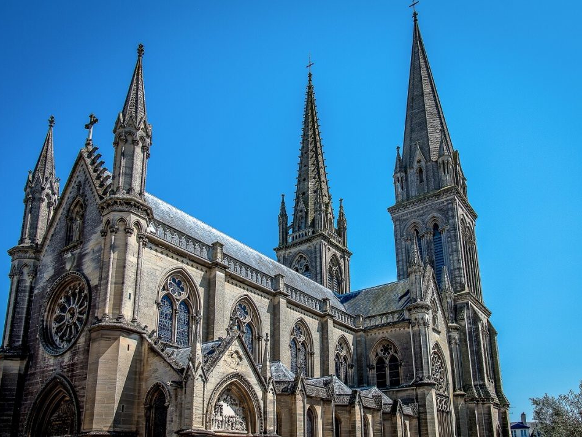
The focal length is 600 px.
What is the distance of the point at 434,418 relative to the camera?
36.5 metres

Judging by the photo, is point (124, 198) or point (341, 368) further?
point (341, 368)

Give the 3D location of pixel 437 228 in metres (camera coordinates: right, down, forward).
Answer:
(13.45, 0.93, 55.01)

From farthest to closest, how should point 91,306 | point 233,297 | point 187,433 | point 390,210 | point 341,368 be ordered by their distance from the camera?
point 390,210
point 341,368
point 233,297
point 91,306
point 187,433

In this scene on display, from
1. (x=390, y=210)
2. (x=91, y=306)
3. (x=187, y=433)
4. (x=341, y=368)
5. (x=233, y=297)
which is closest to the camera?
(x=187, y=433)

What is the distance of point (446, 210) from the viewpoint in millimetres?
54382

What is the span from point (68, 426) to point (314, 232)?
114 feet

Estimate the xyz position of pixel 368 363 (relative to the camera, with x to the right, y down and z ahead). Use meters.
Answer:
(5.36, 10.05, 41.60)

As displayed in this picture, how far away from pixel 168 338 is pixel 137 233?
5.05m

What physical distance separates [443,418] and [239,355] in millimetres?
21017

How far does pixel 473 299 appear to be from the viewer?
50.4m

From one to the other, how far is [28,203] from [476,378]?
34.7 metres

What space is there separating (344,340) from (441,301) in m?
9.02

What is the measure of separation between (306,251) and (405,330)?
17.1 m

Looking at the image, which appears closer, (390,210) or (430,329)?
(430,329)

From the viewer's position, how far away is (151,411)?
22.4m

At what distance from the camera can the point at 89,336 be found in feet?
77.1

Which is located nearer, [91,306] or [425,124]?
[91,306]

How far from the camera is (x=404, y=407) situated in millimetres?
35710

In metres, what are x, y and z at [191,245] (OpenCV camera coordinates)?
(-4.77, 1.27, 28.76)

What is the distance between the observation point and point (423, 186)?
57367mm

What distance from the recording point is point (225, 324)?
29.5 m

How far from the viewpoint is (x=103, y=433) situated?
2129 cm
